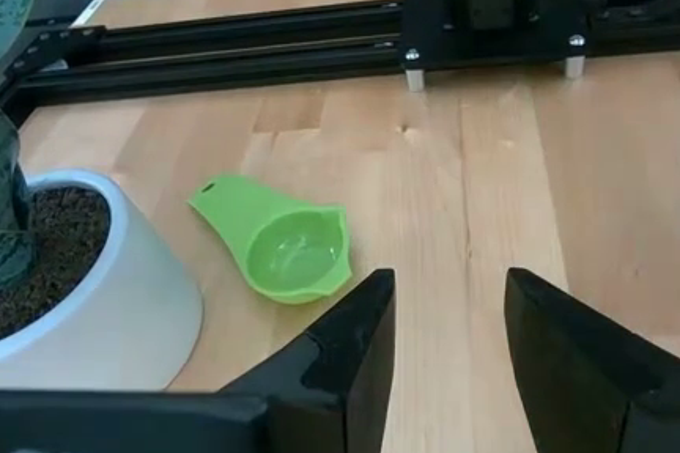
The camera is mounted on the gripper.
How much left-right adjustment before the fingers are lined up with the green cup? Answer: left 2.7 inches
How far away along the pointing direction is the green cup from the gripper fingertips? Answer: 5.7 inches
